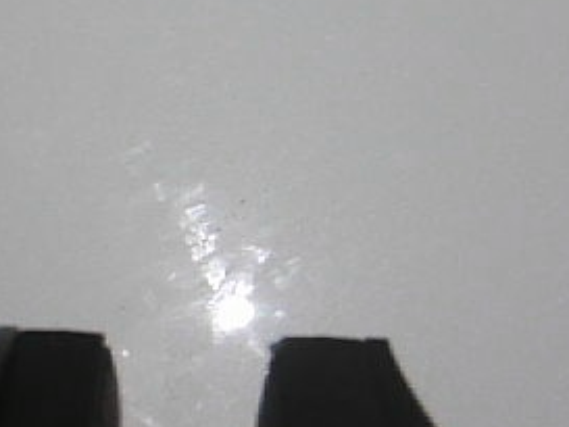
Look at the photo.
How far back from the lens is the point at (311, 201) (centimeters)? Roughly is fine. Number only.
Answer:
44
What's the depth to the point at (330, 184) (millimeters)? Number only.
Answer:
446
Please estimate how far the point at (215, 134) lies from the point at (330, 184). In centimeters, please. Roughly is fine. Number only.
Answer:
6
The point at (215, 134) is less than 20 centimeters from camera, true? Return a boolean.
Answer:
false
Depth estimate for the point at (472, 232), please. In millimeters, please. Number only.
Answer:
430
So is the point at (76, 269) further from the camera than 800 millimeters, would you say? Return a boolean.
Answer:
false
